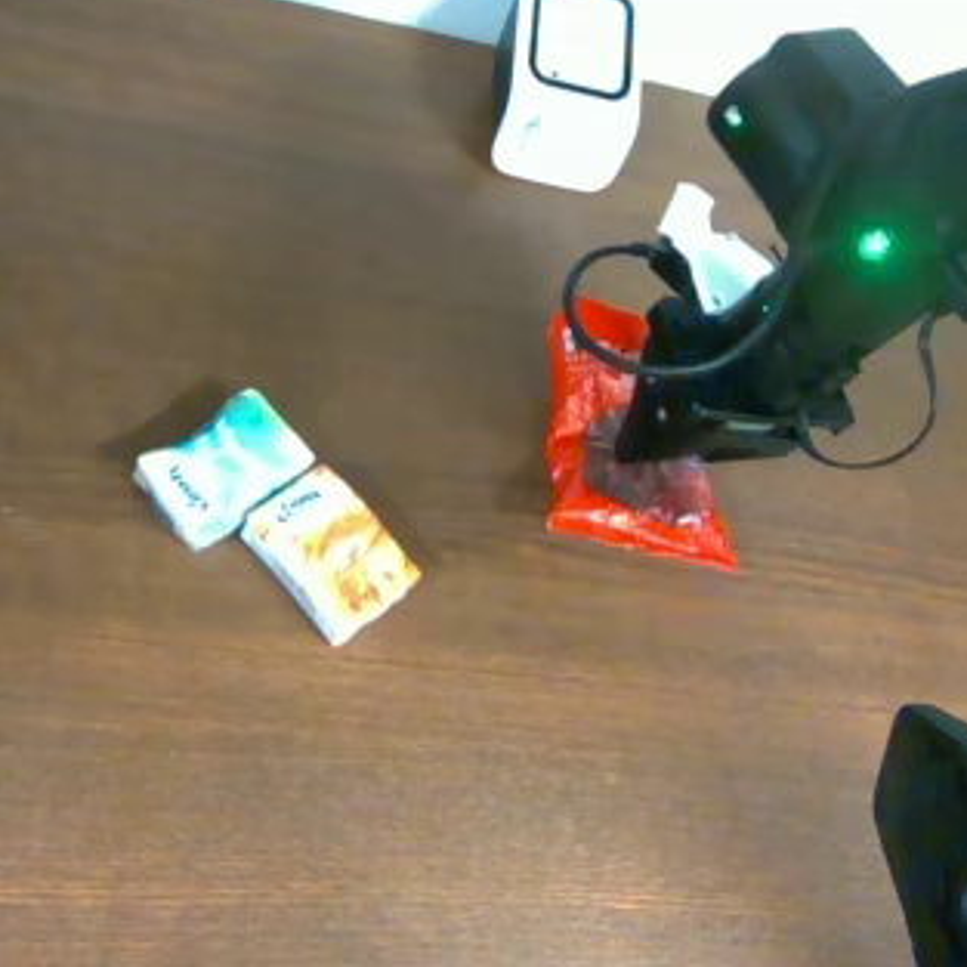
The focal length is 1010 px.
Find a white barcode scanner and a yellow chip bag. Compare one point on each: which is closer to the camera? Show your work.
White barcode scanner: at (566, 84), depth ≈ 65.0 cm
Yellow chip bag: at (313, 532), depth ≈ 48.4 cm
Compare the depths: 48.4 < 65.0
Closer: yellow chip bag
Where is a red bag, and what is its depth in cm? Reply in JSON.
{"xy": [634, 505], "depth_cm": 52.2}
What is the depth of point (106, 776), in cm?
43.4
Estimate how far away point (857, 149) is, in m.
0.374
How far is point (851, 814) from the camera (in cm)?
51.5
